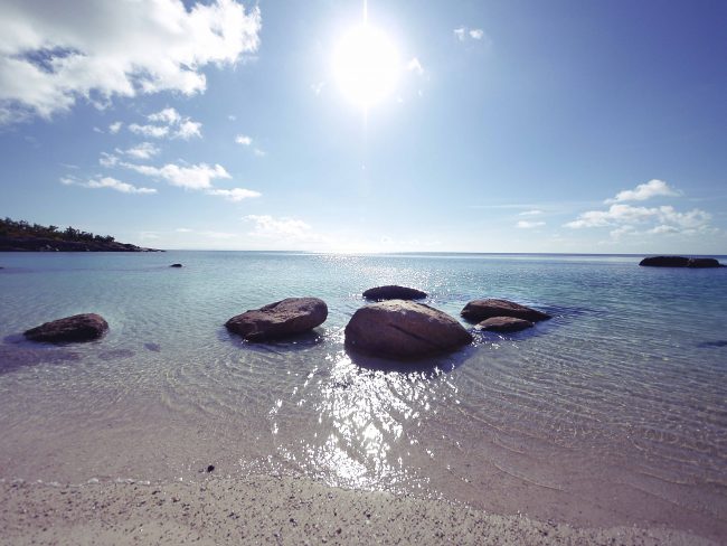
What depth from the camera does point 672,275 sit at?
153 feet

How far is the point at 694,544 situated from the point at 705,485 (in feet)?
5.32

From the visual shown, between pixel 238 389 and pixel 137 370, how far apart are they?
3416mm

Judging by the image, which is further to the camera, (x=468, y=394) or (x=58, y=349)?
(x=58, y=349)

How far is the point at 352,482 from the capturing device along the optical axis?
4.75m

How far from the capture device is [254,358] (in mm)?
10289

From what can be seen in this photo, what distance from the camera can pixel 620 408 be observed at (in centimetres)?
718

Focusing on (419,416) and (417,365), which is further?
(417,365)

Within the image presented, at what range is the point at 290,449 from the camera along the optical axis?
219 inches

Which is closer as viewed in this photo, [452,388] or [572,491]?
[572,491]

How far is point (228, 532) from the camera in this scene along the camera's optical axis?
3805 millimetres

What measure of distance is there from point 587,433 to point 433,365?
425 centimetres

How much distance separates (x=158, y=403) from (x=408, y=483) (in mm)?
5734

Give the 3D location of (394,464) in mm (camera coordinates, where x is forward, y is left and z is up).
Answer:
(5168, -489, -3047)

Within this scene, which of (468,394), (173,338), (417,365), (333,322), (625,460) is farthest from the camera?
(333,322)

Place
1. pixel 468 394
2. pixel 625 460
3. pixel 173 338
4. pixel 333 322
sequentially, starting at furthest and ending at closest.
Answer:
pixel 333 322 > pixel 173 338 > pixel 468 394 > pixel 625 460

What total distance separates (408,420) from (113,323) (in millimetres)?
14425

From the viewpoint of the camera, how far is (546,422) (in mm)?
6621

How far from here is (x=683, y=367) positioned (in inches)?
377

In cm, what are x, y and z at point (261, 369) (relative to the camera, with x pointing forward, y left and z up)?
(935, 294, -278)

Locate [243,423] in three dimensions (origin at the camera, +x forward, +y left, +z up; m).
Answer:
(6.39, 2.36, -2.95)

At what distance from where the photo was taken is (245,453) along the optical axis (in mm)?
5391

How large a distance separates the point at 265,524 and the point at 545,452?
4.63 meters
